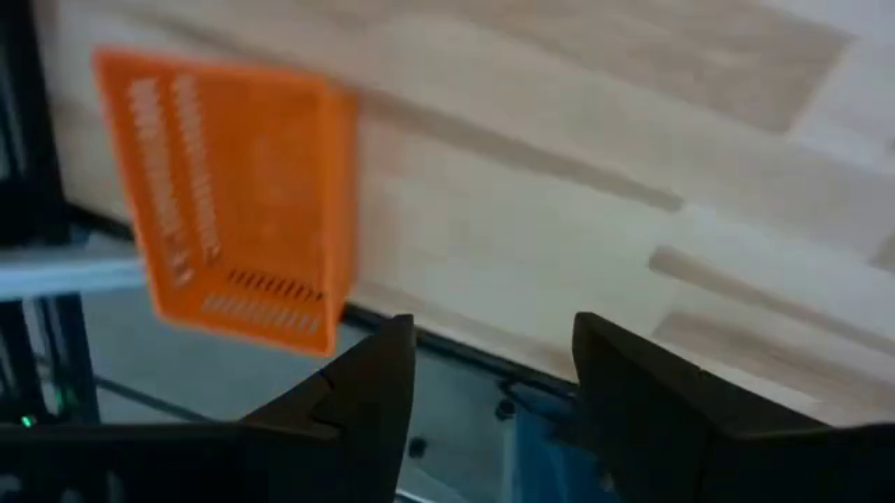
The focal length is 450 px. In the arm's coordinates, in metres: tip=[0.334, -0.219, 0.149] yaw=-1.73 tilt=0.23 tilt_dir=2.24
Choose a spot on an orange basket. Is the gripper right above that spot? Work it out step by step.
Orange basket: at (234, 133)
Going straight down, the gripper lands at: (516, 150)
Error right in the image ≈ -0.165 m
Error up in the image ≈ 0.003 m
Image right, in the arm's axes = (cos(yaw), sin(yaw)) = (cos(-1.73), sin(-1.73)) = (-0.159, -0.987)
Image up, in the arm's axes = (-sin(yaw), cos(yaw)) = (0.987, -0.159)
Move = error right · image right + error up · image up = -0.165 · (-0.159, -0.987) + 0.003 · (0.987, -0.159) = (0.029, 0.162) m
Goal = tip + move = (0.334, -0.219) + (0.029, 0.162) = (0.363, -0.057) m
Distance to move = √(0.029² + 0.162²) = 0.165 m
Lined up (within 0.02 m)? 0.165 ≥ 0.02, so no
